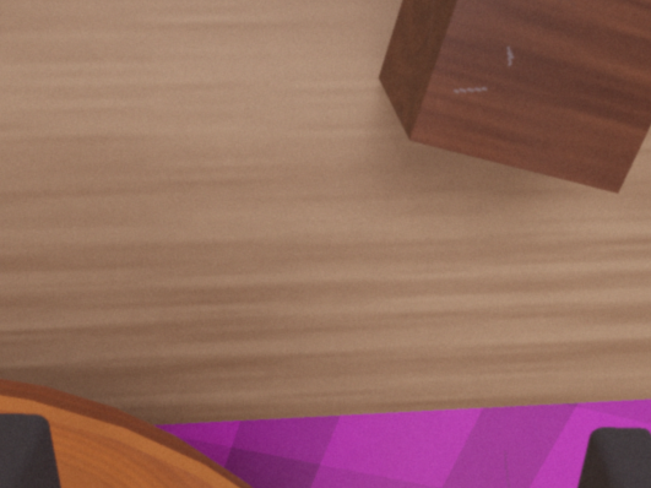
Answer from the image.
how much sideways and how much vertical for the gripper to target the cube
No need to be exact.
Just 34 mm right and 45 mm up.
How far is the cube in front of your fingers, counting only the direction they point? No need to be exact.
Roughly 42 mm.
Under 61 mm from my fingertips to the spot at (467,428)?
No.
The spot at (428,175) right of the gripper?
Yes.
